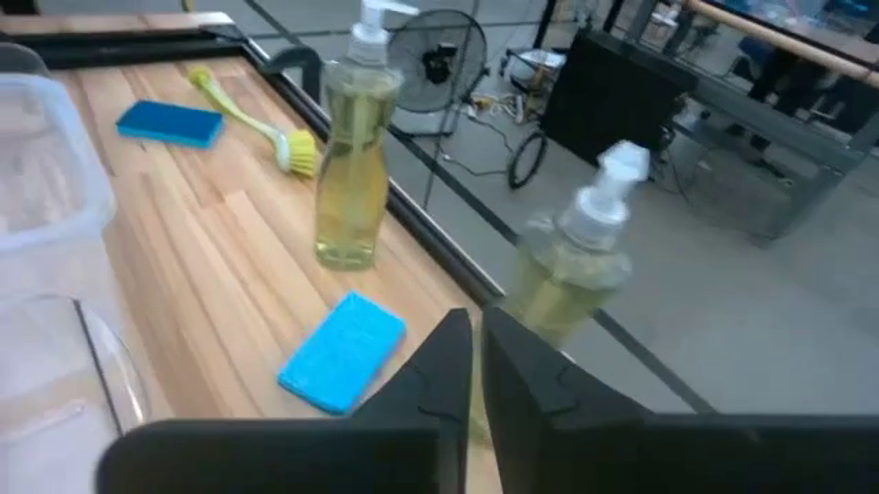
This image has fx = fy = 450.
- If a cloth is pulled across the picture starting from the left edge, which gets covered first: the bottle at pixel column 572, row 272 or the blue rectangular sponge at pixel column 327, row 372?
(1) the blue rectangular sponge
(2) the bottle
- (1) the blue rectangular sponge
- If the robot's rightward approach in the camera view was meant to end in line with the blue rectangular sponge, which error did it make, overshot or stopped short?
(1) stopped short
(2) overshot
- (2) overshot
- For a loop over y counting down from height-1 in top-left-origin pixel coordinates, which is reached first, the bottle at pixel column 572, row 272 or the blue rectangular sponge?
(1) the bottle
(2) the blue rectangular sponge
- (2) the blue rectangular sponge
- In pixel coordinates where y counts downward from the top row, which of the blue rectangular sponge or the bottle at pixel column 572, row 272 has the larger y value?
(1) the bottle
(2) the blue rectangular sponge
- (2) the blue rectangular sponge
